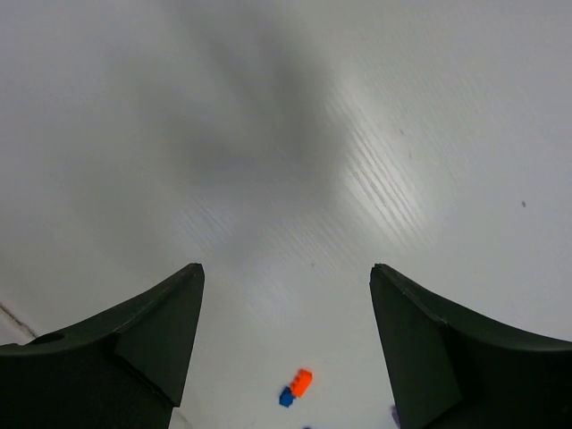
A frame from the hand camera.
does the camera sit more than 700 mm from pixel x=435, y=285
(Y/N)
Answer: N
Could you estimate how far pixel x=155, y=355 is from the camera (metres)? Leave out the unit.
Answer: 0.096
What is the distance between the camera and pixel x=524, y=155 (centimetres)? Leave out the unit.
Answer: 24.4
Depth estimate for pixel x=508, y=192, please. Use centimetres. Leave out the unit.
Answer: 25.3
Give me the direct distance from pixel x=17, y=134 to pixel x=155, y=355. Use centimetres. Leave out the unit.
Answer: 24.2
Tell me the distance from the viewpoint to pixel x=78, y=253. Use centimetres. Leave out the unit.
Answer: 27.8
